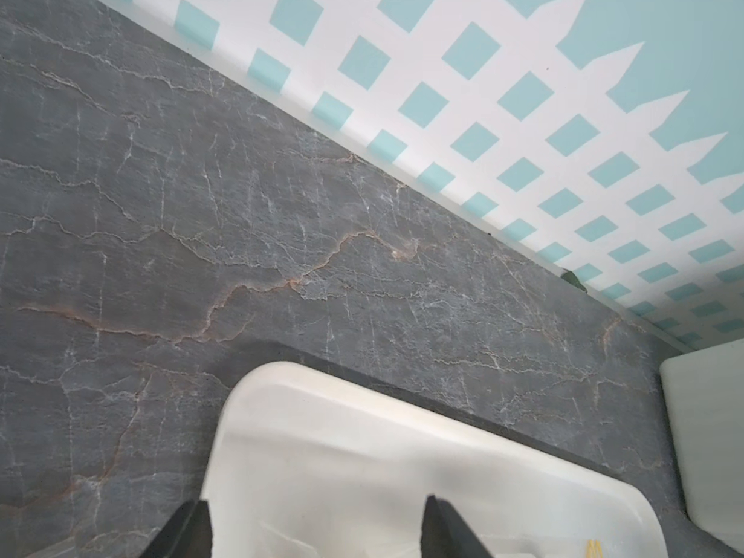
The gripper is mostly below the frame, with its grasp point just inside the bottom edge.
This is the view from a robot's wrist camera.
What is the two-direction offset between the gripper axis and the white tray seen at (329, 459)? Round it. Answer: It's 1 cm to the right and 8 cm down.
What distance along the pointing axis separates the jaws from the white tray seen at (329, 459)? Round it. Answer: Something like 10 cm.
